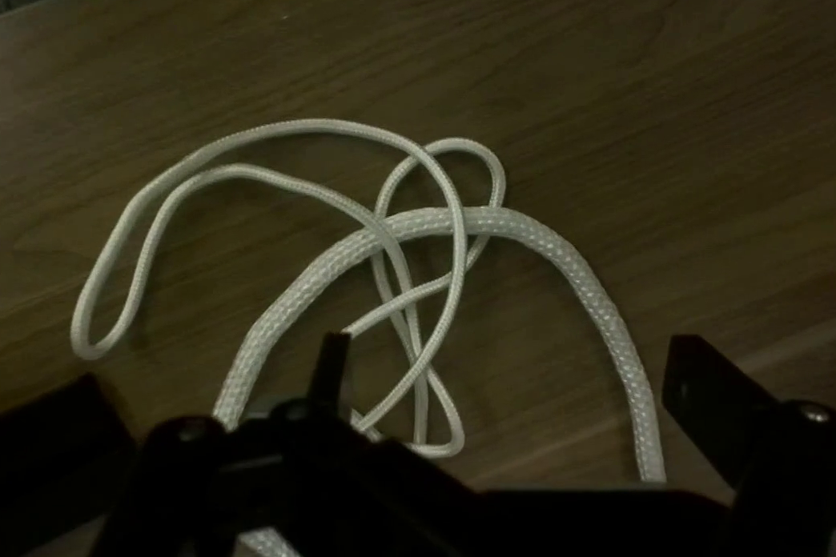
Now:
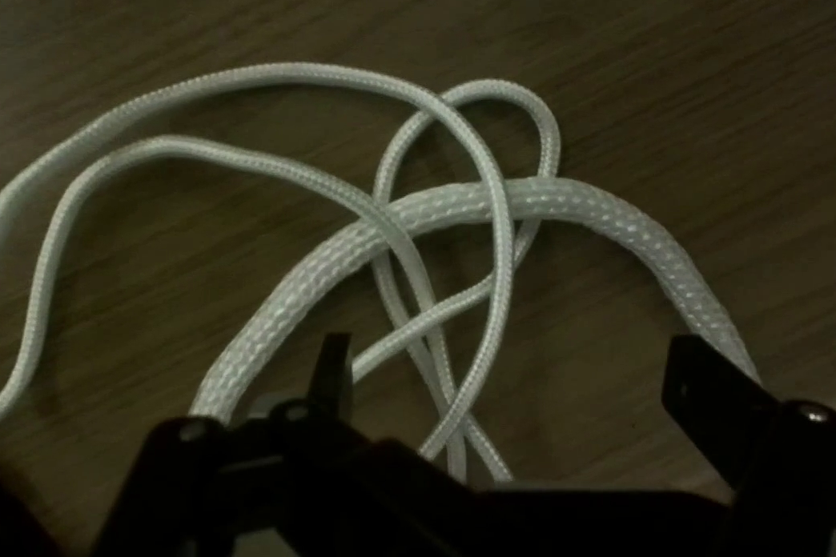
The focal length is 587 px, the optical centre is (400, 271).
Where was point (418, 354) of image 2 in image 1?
[397, 322]
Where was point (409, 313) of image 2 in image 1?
[394, 293]
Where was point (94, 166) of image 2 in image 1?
[188, 181]
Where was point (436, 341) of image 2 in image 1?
[411, 313]
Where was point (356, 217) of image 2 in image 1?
[362, 226]
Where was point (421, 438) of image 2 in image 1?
[395, 382]
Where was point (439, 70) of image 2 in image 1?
[424, 128]
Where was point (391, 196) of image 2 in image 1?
[387, 213]
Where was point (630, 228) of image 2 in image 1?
[549, 245]
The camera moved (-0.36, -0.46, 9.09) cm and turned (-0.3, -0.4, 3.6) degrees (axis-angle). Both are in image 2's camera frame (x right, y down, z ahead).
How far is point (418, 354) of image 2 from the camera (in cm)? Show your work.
In image 1: (397, 322)
Lens distortion: small
With the camera's turn undone = (397, 322) rotated by (0.3, 0.4, -3.6) degrees = (404, 319)
Shift in y = 319 - 354 = -35 px
Pixels from centre = 319 - 271 = 48 px
Depth = (focal length * move down - pixels from centre * move ahead) / shift = (587 * (-0.46) - 48 * 9.09) / (-35) = (-270.02 - 436.32) / (-35) = -706.34 / (-35) = 20.2 cm
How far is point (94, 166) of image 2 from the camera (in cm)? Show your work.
In image 1: (188, 181)
Lens distortion: small
With the camera's turn undone = (188, 181) rotated by (0.3, 0.4, -3.6) degrees = (187, 191)
Shift in x = 187 - 94 = 93 px
Pixels from centre = 187 - 400 = -213 px
Depth = (focal length * move right - pixels from centre * move ahead) / shift = (587 * (-0.36) - (-213) * 9.09) / 93 = (-211.32 - (-1936.17)) / 93 = 1724.85 / 93 = 18.5 cm
